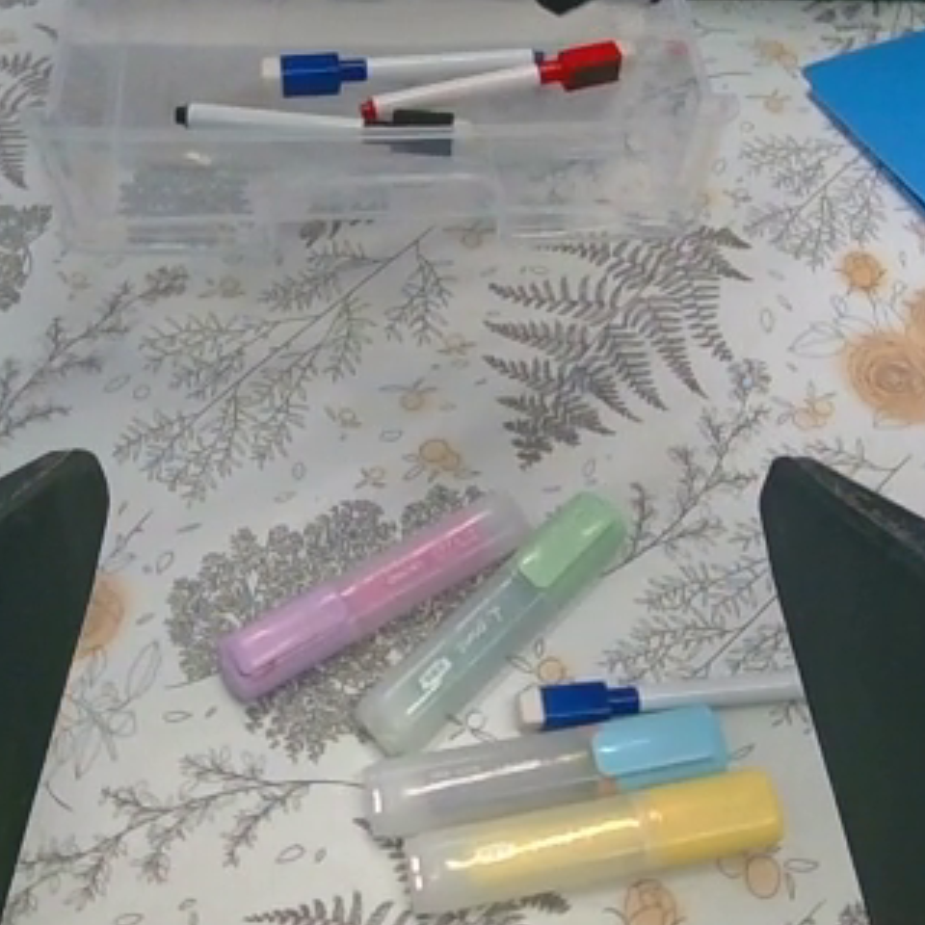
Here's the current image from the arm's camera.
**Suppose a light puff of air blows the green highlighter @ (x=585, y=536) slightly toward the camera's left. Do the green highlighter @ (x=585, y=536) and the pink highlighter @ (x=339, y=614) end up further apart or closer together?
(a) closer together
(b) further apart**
a

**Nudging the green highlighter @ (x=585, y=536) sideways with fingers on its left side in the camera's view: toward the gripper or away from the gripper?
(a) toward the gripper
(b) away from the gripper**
b

